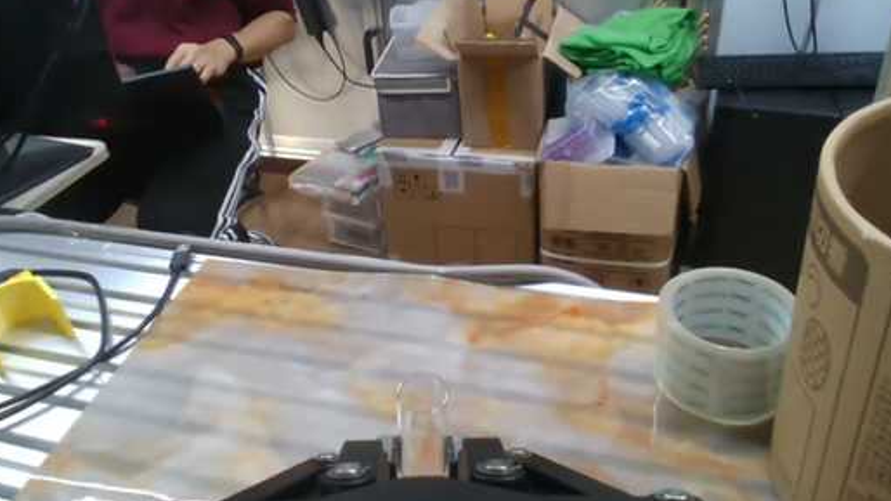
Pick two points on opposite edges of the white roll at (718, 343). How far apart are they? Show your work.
True size ≈ 10.9 cm
Edges: (706, 419), (732, 268)
Apparent size = √((732 - 706)² + (419 - 268)²) = 153 px
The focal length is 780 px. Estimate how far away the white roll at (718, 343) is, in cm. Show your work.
Distance = focal length × true size / apparent size = 780 × 10.9 / 153 = 55.6 cm
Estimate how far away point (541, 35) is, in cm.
179.9
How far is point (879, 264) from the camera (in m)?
0.334
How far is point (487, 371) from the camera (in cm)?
58.2
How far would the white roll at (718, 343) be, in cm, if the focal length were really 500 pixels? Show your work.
Distance = focal length × true size / apparent size = 500 × 10.9 / 153 = 35.6 cm
